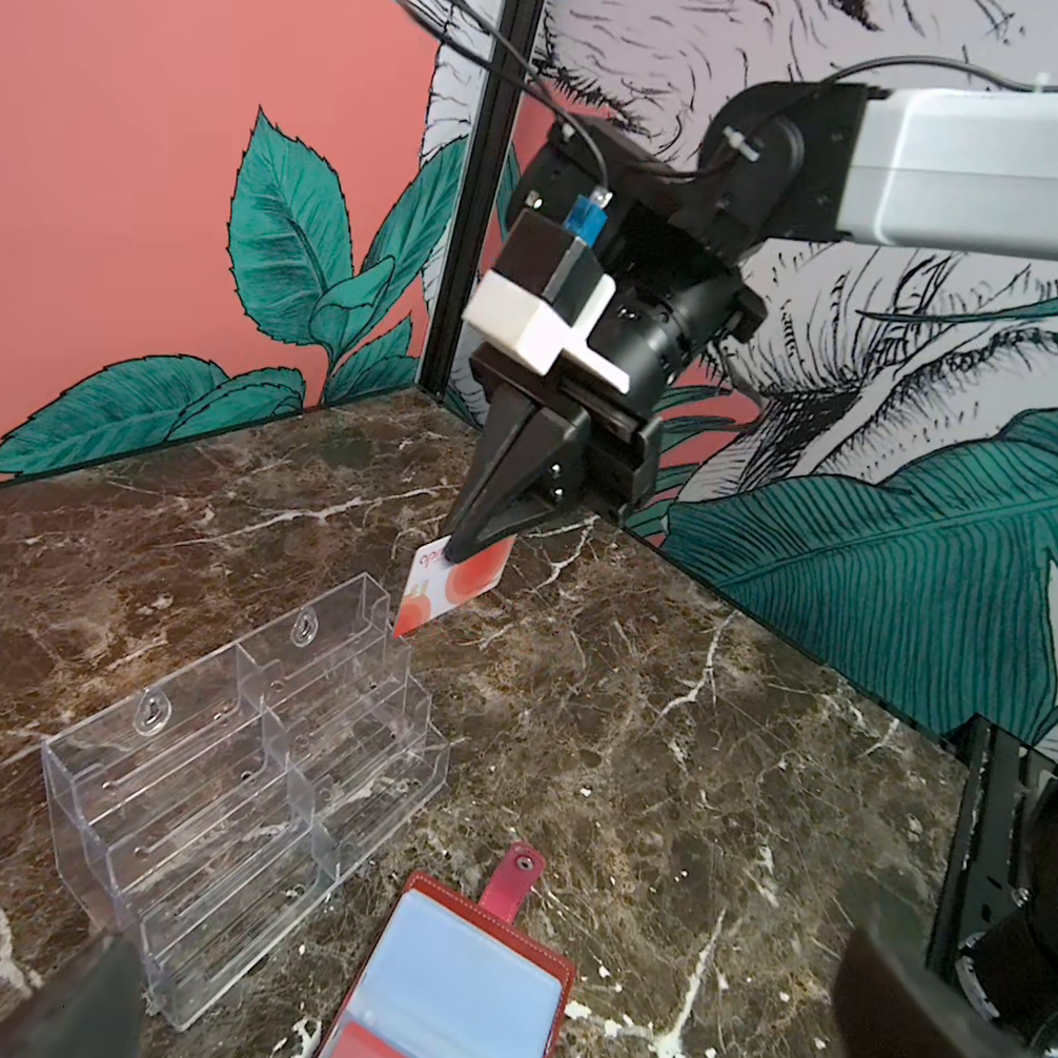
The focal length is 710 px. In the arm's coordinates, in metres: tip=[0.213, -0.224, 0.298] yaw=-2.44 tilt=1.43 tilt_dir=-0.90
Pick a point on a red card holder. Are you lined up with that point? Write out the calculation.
Red card holder: pixel (557, 976)
Going straight down, the gripper lands: below the image
Error right in the image ~ 0.119 m
Error up in the image ~ 0.151 m
Image right, in the arm's axes = (cos(yaw), sin(yaw)) = (cos(-2.44), sin(-2.44)) = (-0.764, -0.645)
Image up, in the arm's axes = (-sin(yaw), cos(yaw)) = (0.645, -0.764)
Move = error right * image right + error up * image up = 0.119 * (-0.764, -0.645) + 0.151 * (0.645, -0.764) = (0.006, -0.192) m
Target = tip + move = (0.213, -0.224) + (0.006, -0.192) = (0.219, -0.416) m
Length of the move = sqrt(0.006**2 + (-0.192)**2) = 0.192 m
Lined up (within 0.02 m)? 0.192 >= 0.02, so no
